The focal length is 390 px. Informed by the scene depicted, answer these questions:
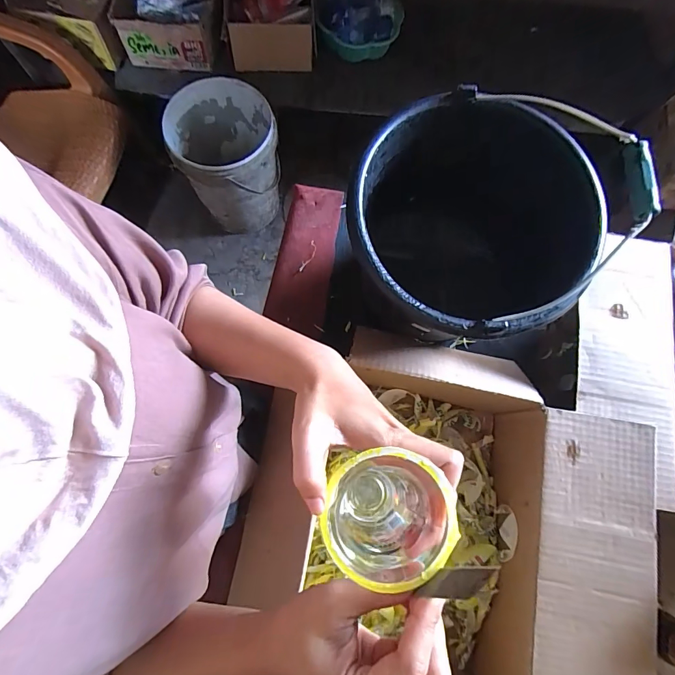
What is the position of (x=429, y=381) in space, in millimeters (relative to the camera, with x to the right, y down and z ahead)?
(109, 52, 461)

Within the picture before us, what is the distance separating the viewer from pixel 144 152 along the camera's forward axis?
4.080ft

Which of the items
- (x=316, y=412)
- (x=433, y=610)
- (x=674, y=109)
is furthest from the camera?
(x=674, y=109)

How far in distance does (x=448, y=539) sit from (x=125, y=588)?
19.5cm

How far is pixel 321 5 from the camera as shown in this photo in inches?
48.72

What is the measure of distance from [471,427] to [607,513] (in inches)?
7.05

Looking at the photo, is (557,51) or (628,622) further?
(557,51)

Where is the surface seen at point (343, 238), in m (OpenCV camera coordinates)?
(0.009, -0.165, 0.649)

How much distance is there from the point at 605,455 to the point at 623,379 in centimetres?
9.6

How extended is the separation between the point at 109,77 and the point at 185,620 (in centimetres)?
141.8

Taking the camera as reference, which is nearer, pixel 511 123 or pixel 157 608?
pixel 157 608

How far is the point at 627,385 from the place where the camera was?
0.46 metres

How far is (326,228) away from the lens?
2.127ft

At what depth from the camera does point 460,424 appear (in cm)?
55.4

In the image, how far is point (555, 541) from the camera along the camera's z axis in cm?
41.2

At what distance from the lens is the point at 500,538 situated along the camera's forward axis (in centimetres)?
45.6

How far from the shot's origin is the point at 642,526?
41.4 cm

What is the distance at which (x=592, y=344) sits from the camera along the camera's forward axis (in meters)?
0.47

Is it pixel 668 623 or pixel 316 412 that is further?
pixel 668 623

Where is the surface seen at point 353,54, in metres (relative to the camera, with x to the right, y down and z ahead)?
(0.047, -0.849, 1.170)

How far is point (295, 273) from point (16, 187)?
1.429 feet

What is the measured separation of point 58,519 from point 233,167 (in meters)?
1.02

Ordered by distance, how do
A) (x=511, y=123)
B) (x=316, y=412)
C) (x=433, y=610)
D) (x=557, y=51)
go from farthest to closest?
1. (x=557, y=51)
2. (x=511, y=123)
3. (x=316, y=412)
4. (x=433, y=610)
